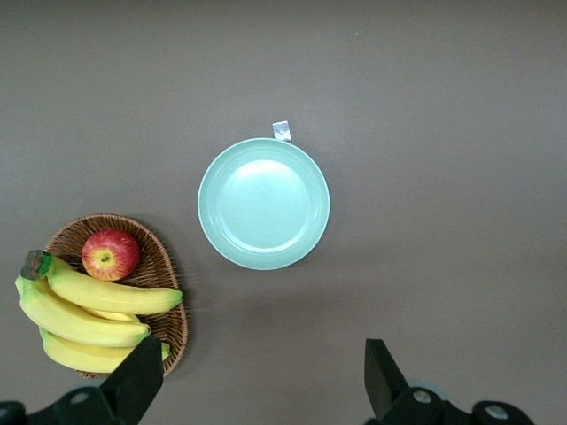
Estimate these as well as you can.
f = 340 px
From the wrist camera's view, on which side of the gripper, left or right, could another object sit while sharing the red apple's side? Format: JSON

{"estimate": "left"}

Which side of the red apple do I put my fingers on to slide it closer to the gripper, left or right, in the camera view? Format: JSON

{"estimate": "left"}

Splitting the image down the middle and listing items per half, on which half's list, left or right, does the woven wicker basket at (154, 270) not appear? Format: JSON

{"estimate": "right"}

